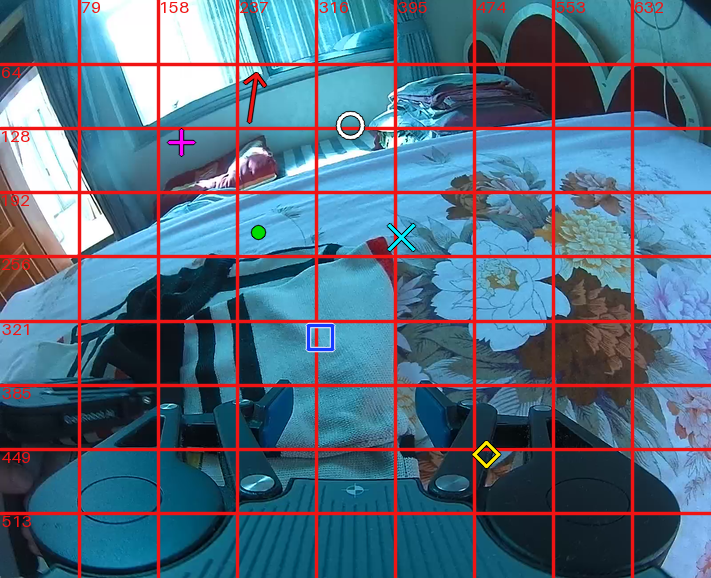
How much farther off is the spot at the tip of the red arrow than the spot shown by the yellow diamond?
1.430 metres
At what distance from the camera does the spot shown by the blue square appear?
0.243 metres
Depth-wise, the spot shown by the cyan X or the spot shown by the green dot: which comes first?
The spot shown by the cyan X
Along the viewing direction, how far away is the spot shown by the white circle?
1.714 metres
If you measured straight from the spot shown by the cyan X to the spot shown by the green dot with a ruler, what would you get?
0.189 metres
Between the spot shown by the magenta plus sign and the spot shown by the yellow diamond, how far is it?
2.064 metres
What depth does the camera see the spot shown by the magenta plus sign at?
1.555 metres
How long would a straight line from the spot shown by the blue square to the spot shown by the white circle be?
1.816 metres
